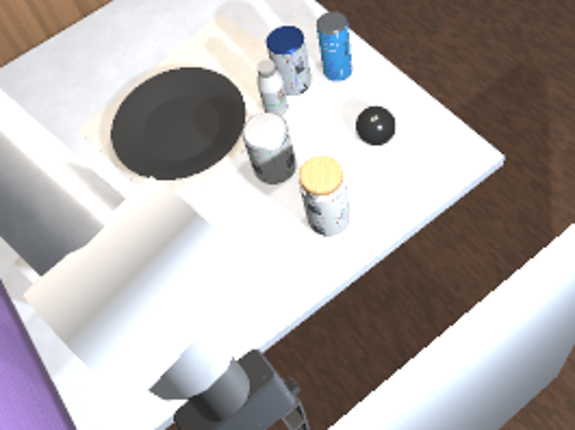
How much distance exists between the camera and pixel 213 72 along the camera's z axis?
1.299 meters

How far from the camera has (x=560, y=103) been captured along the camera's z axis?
75.80 inches

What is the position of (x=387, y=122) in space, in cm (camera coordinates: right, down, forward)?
(16.0, -15.0, 115.4)

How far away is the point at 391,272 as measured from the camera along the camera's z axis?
5.793 ft

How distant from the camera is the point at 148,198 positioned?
0.424m

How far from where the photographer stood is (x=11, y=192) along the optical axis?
43.7 cm

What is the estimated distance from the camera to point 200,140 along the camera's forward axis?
1.255 m

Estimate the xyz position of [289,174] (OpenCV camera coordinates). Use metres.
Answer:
(0.002, -0.068, 1.185)

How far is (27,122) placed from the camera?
18.43 inches

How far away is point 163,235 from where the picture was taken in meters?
0.410

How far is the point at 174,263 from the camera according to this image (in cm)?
40.9

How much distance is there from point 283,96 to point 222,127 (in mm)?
124

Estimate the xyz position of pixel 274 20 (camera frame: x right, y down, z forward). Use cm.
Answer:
(-2.6, -38.3, 137.5)
